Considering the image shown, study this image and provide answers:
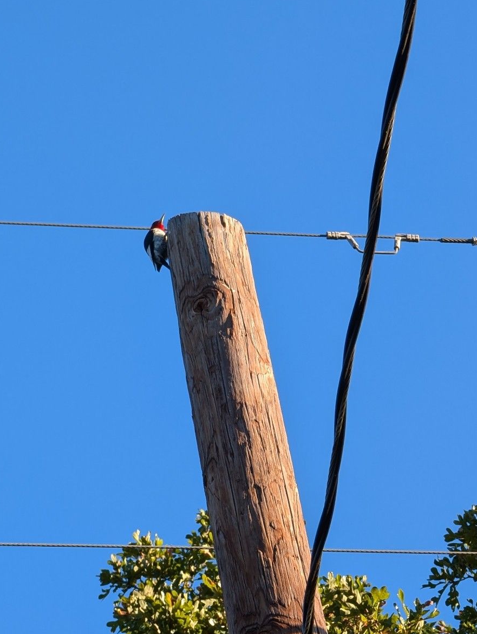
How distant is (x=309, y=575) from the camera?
7.56 meters

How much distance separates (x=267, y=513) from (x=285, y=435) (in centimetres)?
59

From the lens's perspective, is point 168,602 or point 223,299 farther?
point 168,602

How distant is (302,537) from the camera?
26.9 feet

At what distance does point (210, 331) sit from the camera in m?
8.95

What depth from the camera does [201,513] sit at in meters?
22.5

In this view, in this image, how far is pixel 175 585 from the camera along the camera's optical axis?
20.6 meters

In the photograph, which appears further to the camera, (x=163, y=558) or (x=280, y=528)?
(x=163, y=558)

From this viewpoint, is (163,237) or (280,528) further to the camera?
(163,237)

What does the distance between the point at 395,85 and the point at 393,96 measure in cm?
6

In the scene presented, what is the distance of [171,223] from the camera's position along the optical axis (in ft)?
31.3

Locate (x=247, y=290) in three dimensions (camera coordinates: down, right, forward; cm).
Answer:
(-11, 4, 925)

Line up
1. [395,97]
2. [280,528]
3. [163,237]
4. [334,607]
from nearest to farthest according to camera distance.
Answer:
[395,97] < [280,528] < [163,237] < [334,607]

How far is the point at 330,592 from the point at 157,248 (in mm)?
8986

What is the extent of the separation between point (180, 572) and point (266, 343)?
11.8m

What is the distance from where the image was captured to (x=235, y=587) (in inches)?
316

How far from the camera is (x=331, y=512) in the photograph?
23.9 ft

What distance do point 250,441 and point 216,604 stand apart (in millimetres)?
11252

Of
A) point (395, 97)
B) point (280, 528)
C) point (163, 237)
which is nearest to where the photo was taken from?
point (395, 97)

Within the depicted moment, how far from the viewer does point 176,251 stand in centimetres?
944

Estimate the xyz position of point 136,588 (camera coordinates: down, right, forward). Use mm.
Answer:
(2420, -907, 20307)

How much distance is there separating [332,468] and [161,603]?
12.1 meters

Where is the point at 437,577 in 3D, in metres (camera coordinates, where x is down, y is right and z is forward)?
(2.57, 1.96, 22.55)
